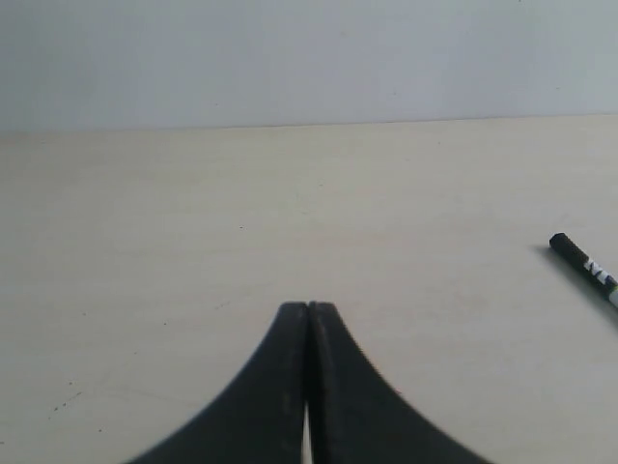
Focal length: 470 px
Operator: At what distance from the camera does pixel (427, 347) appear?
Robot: About 34.3 cm
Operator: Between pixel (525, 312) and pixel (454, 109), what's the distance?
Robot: About 40.3 cm
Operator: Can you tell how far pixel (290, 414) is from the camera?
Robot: About 7.1 cm
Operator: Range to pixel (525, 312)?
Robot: About 37.4 cm
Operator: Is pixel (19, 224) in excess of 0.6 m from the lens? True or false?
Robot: False
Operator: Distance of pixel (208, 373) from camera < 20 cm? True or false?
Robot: False
